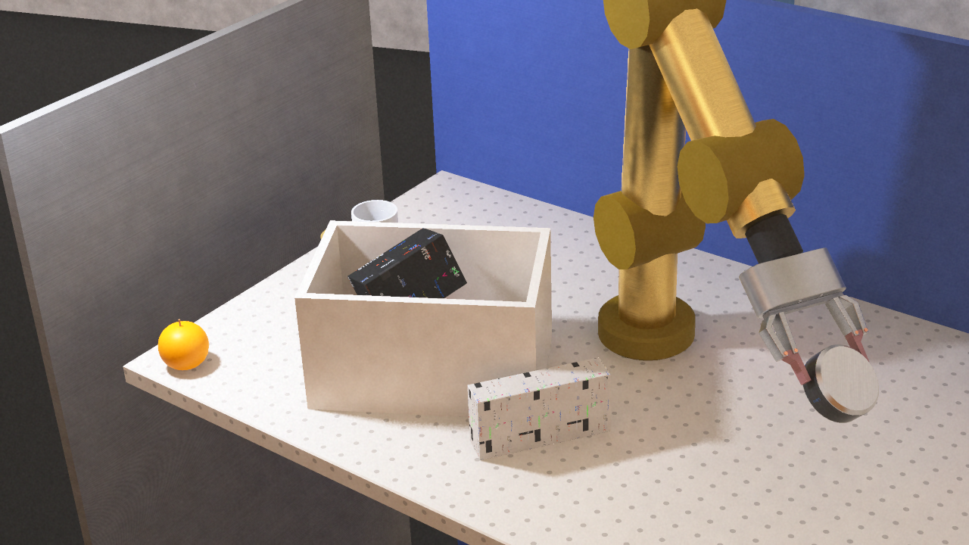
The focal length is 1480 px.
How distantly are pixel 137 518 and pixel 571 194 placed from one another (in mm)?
865

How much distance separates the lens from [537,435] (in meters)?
1.829

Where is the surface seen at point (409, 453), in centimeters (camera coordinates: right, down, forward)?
(-9.3, 22.4, 183.9)

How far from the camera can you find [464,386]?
1875 mm

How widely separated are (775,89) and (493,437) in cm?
64.2

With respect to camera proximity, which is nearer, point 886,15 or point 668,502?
point 668,502

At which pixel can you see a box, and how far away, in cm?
[411,269], 190.1 cm

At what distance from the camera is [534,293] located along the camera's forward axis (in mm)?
1830

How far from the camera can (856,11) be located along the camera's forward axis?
15.848ft

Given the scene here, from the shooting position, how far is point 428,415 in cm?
190.6

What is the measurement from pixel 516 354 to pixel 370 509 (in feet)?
3.800

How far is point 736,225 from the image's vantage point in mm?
1719

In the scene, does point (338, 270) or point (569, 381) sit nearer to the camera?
point (569, 381)

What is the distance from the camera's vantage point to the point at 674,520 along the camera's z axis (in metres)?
1.712

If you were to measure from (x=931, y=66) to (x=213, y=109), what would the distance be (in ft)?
3.426

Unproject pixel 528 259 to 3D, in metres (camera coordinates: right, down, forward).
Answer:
(0.058, -0.018, 1.987)

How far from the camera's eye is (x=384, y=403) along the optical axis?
6.252ft

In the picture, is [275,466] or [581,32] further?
[275,466]
